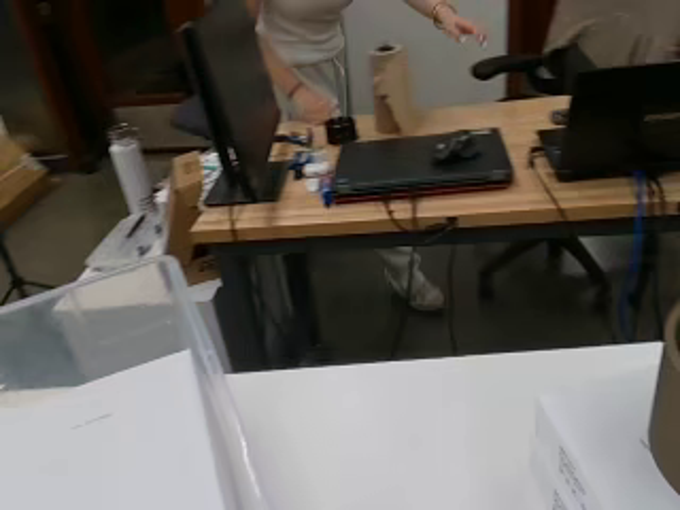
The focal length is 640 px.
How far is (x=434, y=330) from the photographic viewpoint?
2111mm

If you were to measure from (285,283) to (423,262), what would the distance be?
0.65m

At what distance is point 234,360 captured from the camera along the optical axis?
59.24 inches

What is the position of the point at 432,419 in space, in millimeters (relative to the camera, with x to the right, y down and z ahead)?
(96, 177, 695)

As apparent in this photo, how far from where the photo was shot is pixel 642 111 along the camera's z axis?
1.11 m

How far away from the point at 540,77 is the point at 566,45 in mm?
136

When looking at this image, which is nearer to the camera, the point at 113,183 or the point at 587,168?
the point at 587,168

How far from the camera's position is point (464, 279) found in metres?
2.31

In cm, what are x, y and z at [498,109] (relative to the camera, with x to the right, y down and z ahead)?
(37.9, -35.6, 158.2)

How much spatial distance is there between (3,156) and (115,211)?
77.6 cm

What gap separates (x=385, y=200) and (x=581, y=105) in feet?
1.27

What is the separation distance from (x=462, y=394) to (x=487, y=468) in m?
0.10

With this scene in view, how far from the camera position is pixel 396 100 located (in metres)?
1.48

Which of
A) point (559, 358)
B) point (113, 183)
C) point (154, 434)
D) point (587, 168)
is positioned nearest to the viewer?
point (154, 434)

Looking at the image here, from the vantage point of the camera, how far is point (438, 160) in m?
1.31

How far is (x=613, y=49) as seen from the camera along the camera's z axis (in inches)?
73.66

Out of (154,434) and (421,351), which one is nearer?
(154,434)

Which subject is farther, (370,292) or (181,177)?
(370,292)

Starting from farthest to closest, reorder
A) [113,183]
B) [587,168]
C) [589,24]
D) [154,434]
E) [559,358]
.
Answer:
1. [113,183]
2. [589,24]
3. [587,168]
4. [559,358]
5. [154,434]

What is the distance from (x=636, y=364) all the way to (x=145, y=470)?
1.719ft

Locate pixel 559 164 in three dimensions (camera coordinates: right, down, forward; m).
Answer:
(0.397, -0.166, 1.189)

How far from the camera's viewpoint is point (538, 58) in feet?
6.75

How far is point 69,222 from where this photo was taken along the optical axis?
324.6 cm
